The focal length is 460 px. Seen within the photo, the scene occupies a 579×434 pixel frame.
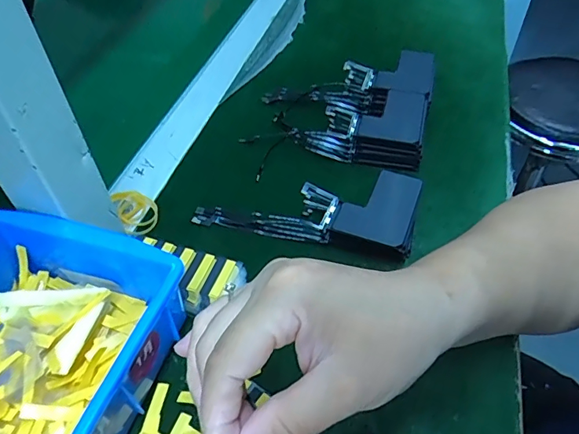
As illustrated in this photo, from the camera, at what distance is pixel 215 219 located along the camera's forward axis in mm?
382

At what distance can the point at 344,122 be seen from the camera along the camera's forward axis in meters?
0.445

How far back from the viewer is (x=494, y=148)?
43.5cm

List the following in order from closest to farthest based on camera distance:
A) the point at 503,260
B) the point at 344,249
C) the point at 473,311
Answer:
1. the point at 473,311
2. the point at 503,260
3. the point at 344,249

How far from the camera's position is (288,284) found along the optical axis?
0.178m

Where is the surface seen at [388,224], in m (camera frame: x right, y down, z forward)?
(0.075, 0.006, 0.343)

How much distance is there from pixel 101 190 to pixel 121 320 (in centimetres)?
9.1

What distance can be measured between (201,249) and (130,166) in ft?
0.450

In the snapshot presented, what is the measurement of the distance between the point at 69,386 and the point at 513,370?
27.4 centimetres

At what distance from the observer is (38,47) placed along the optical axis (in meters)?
0.249

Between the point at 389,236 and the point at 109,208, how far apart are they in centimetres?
20.3

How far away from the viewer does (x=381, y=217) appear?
1.149ft

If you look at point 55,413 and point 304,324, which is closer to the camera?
point 304,324

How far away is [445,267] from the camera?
0.709 ft

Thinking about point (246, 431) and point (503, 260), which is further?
point (503, 260)

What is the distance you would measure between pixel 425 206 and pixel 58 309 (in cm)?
28.3

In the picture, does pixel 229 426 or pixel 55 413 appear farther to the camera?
pixel 55 413

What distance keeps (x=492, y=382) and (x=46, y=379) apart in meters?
0.269

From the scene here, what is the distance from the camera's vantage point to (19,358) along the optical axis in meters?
0.280

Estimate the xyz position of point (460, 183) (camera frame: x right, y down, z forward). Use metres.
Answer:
(0.154, -0.030, 0.406)

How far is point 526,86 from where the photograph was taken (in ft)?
3.081

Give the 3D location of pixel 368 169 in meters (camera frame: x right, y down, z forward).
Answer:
(0.074, -0.045, 0.424)

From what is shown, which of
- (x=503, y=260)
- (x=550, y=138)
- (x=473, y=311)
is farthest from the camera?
(x=550, y=138)
